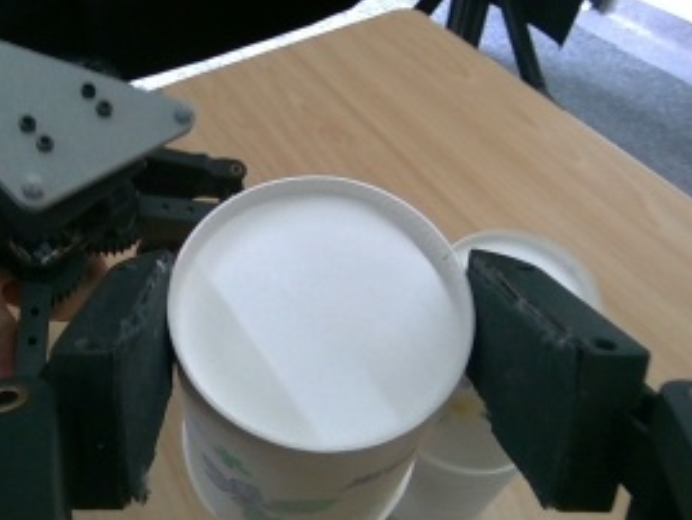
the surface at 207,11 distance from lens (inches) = 50.9
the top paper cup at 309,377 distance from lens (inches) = 3.4
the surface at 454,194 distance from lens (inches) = 18.6
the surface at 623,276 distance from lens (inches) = 16.8
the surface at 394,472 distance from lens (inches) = 3.8
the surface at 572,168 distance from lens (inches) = 19.5
